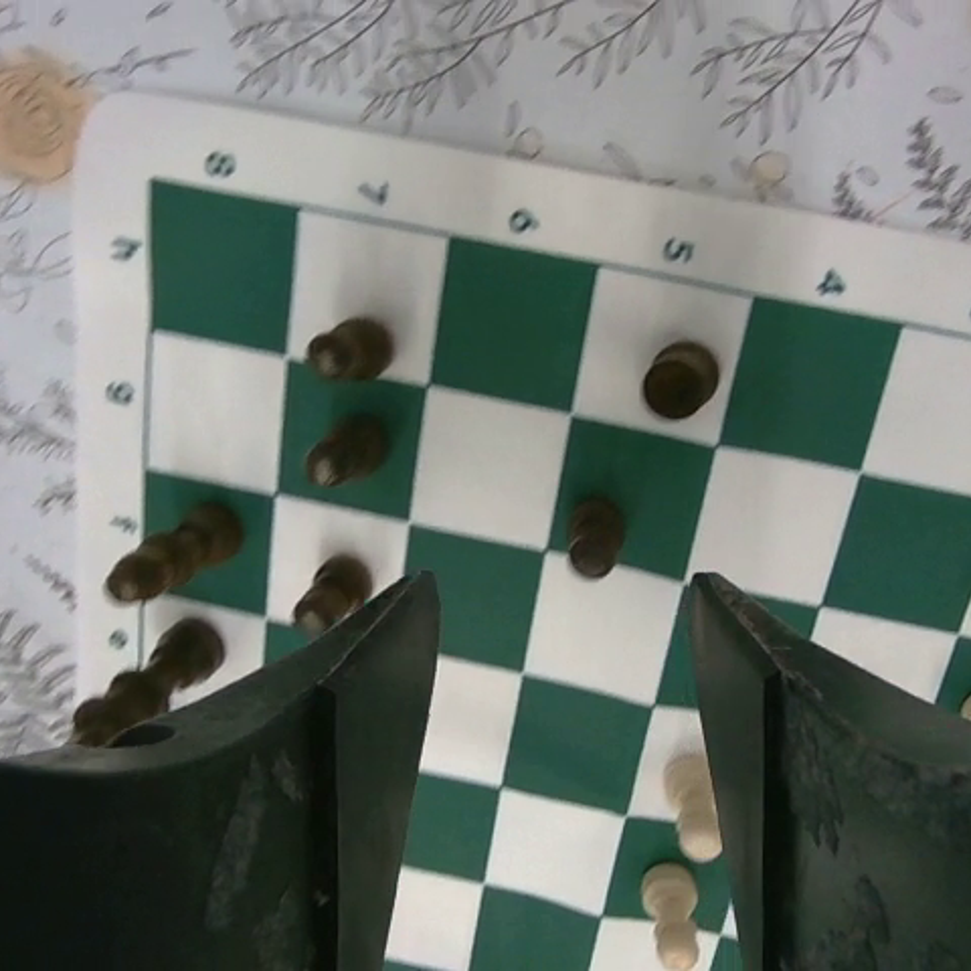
**Question:** Would denying that the small dark brown chess pawn at [164, 561] is to the right of the small dark-brown wooden pawn at [340, 585] be a mistake?
**Answer:** No.

**Question:** From the camera's view, which way should the small dark-brown wooden pawn at [340, 585] not be slid if it is meant to get closer to the small dark brown chess pawn at [164, 561] sideways: right or left?
**Answer:** Right.

